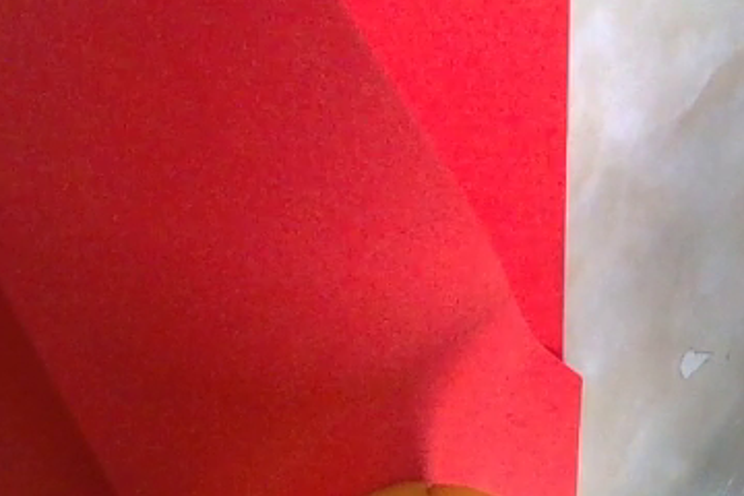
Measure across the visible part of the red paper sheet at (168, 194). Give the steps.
Real span ≈ 3.5 cm
Edges: (7, 293), (377, 67)
Span in the image = √((377 - 7)² + (293 - 67)²) = 434 px
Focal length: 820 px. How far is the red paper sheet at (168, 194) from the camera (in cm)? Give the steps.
Depth = focal length · real span / span in the image = 820 · 3.5 / 434 = 6.6 cm
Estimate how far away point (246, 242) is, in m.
0.067
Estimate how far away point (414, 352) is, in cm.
8.2
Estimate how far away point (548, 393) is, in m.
0.104
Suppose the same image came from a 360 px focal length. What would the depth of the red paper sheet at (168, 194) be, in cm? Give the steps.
Depth = focal length · real span / span in the image = 360 · 3.5 / 434 = 2.9 cm
